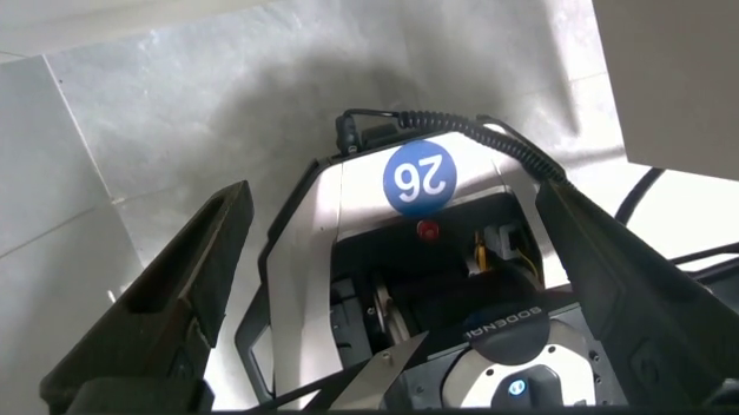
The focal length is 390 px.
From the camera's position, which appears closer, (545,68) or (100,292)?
(100,292)

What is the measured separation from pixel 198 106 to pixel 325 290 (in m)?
0.371

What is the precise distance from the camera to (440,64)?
2.283ft

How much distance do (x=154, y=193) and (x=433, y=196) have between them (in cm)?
48.0

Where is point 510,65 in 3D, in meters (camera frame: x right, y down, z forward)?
(0.269, -0.269, 0.725)

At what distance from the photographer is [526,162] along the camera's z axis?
1.686 ft

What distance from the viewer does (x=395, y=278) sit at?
54.8cm

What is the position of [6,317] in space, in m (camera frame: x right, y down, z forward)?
(-0.376, 0.115, 0.391)

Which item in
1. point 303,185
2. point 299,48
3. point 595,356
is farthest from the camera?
point 299,48

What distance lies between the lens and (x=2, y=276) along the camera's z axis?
0.399 m

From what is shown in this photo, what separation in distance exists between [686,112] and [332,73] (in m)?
0.544

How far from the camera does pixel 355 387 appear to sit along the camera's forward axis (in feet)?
1.025

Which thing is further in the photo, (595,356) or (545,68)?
(545,68)

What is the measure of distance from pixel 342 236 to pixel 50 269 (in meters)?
0.364

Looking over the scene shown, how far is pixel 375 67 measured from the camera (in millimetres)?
673

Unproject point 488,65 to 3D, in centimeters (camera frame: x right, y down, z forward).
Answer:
(22.3, -26.5, 71.5)

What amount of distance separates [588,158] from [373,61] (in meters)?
0.513

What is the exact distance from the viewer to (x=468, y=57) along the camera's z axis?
703 mm

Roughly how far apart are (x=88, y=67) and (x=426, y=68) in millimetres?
543

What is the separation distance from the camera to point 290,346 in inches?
21.79

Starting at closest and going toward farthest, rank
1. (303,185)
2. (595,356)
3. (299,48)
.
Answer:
1. (595,356)
2. (303,185)
3. (299,48)

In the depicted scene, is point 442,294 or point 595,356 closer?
point 595,356

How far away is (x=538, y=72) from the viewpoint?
0.740 m
